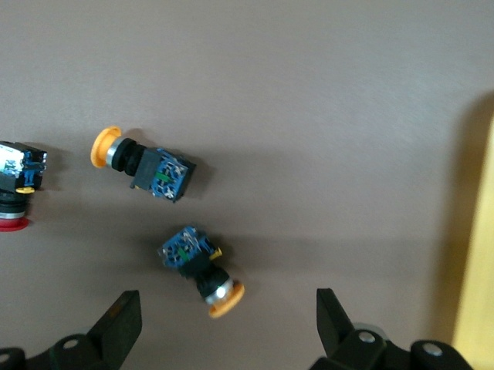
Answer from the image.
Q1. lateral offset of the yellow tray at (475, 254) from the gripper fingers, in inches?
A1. Should be 7.1 inches to the right.

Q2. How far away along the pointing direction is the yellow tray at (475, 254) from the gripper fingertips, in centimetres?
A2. The yellow tray at (475, 254): 5.7 centimetres.

